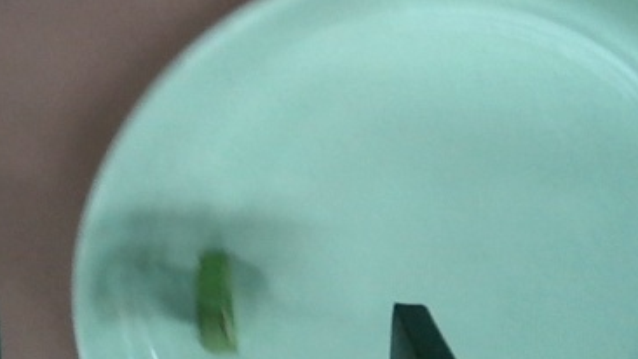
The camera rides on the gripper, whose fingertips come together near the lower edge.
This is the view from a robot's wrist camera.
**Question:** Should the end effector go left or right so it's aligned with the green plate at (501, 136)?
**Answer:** right

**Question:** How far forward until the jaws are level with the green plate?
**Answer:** about 1 in

